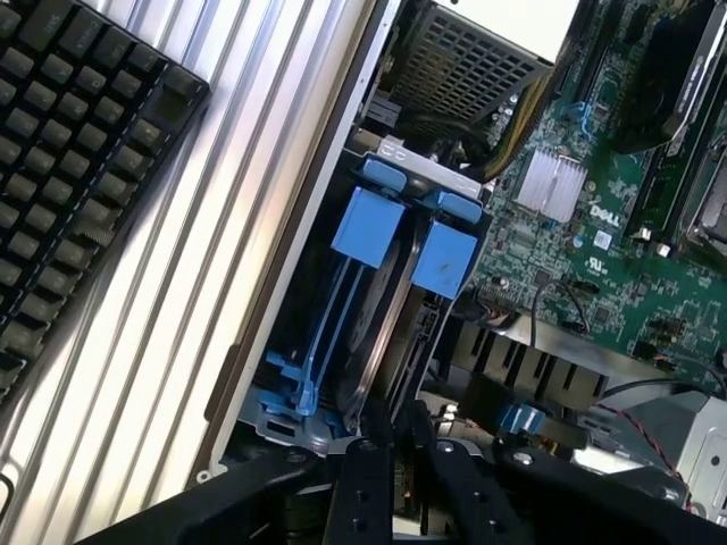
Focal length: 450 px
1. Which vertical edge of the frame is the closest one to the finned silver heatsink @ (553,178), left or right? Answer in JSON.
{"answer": "right"}
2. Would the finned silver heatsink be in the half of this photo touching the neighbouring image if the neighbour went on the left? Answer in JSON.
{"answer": "no"}
